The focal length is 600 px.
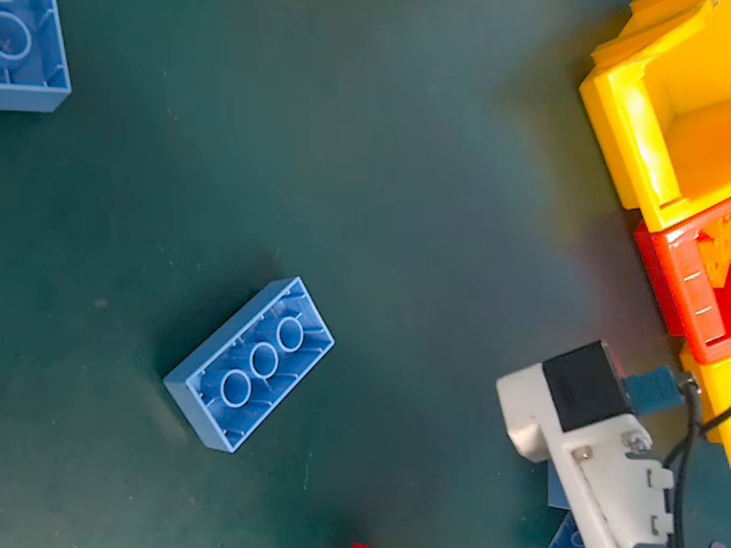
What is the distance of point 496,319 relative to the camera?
0.375 metres

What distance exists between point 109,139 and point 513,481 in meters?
0.292

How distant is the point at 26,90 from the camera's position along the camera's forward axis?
0.175m

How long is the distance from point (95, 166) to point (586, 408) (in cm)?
19.3

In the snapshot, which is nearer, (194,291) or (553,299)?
(194,291)

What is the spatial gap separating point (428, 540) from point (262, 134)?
0.209 m

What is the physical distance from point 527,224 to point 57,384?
1.001 ft

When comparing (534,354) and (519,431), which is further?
(534,354)

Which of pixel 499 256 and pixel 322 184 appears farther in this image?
pixel 499 256

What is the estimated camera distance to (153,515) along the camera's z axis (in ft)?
0.696

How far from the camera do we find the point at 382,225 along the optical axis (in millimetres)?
312

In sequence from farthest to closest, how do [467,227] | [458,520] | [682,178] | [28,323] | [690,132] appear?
[690,132], [682,178], [467,227], [458,520], [28,323]

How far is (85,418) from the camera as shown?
19.9 centimetres

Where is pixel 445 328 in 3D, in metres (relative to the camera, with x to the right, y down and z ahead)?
(0.042, 0.030, 0.340)

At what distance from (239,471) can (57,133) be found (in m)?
0.139

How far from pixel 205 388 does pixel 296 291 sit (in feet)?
0.174

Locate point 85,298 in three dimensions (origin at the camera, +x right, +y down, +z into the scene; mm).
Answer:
(-100, 9, 203)

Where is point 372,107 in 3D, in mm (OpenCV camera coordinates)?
(1, -77, 315)

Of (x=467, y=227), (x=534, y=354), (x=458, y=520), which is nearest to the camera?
(x=458, y=520)

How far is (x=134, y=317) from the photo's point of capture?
0.215 meters

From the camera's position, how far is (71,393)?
7.72 inches

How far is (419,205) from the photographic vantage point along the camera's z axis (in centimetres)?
33.5

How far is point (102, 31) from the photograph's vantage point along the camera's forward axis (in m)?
0.218
